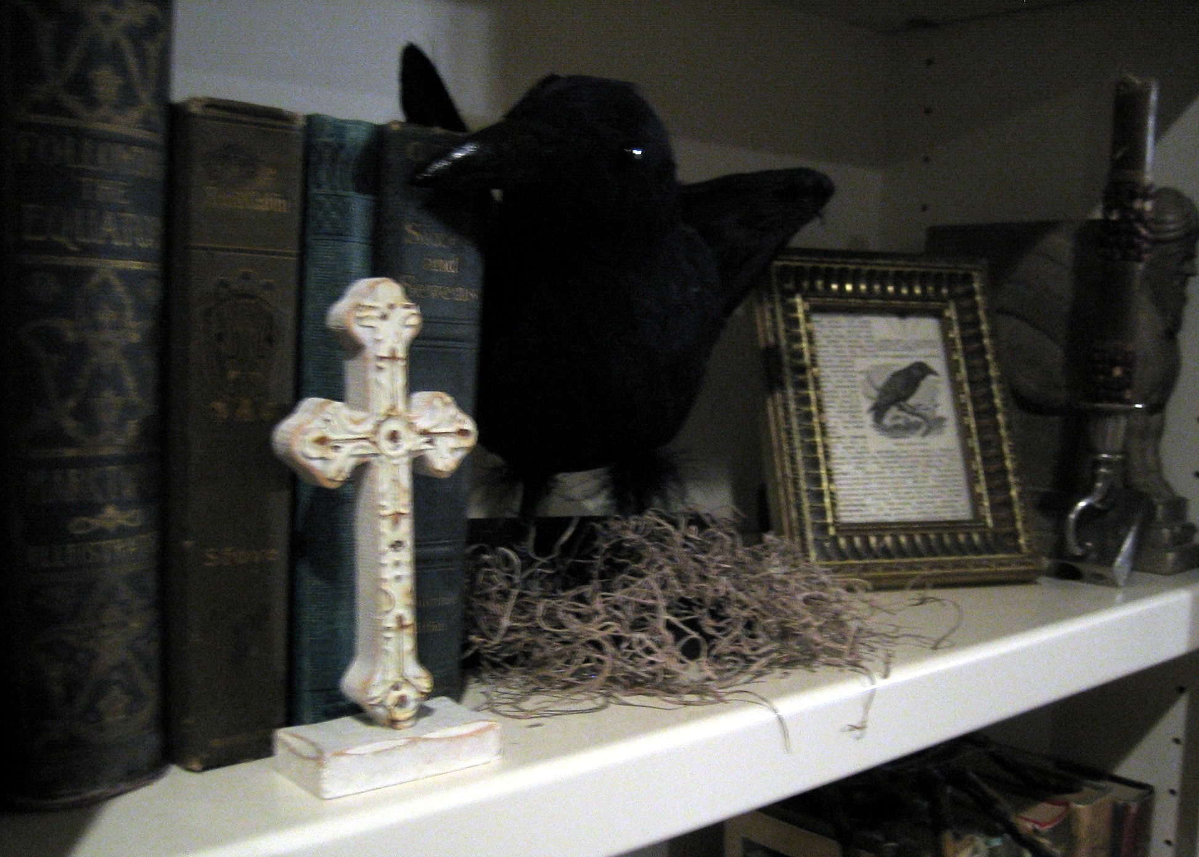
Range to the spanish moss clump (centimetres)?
58.0 cm.
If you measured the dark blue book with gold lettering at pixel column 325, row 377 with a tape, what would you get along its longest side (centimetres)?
18.6 cm.
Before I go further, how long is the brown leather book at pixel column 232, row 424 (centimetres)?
19.8 cm.
